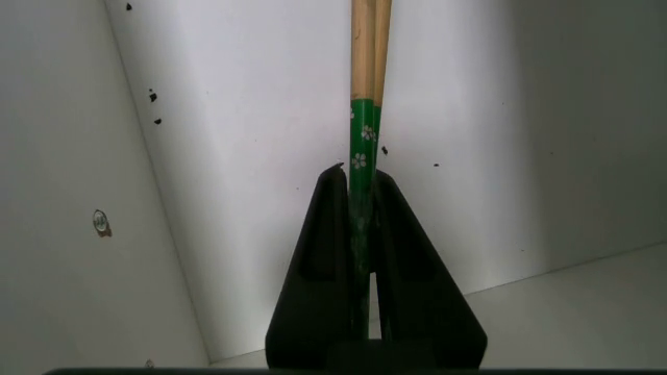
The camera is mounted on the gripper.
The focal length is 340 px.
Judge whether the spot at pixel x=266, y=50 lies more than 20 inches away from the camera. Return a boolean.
False
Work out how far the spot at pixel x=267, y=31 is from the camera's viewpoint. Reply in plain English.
The z-distance from the camera to the spot at pixel x=267, y=31 is 6.8 inches.
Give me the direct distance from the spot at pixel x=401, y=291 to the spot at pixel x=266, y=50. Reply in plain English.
In the real scene, the spot at pixel x=401, y=291 and the spot at pixel x=266, y=50 are separated by 5.7 inches, point to point.
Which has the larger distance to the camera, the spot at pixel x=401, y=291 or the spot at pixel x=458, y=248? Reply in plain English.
Of the two, the spot at pixel x=401, y=291 and the spot at pixel x=458, y=248, the farther is the spot at pixel x=458, y=248.
